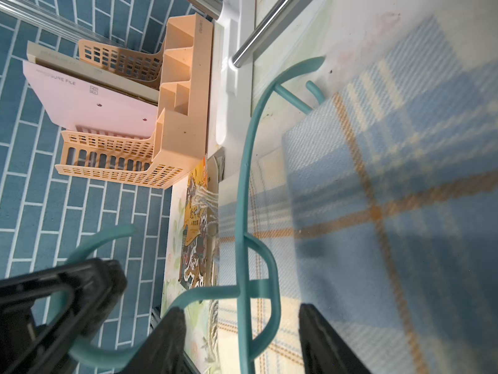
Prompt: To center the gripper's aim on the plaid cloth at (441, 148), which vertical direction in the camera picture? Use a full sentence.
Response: For the fingers to point right at the plaid cloth at (441, 148), the wrist-cam view says move up.

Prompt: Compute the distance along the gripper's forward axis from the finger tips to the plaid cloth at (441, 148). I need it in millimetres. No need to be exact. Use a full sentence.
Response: In the pointing direction, the distance still to close between the jaws and the plaid cloth at (441, 148) is 33 mm.

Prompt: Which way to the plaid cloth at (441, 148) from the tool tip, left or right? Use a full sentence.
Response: Horizontally, the plaid cloth at (441, 148) is offset from the gripper to the right.

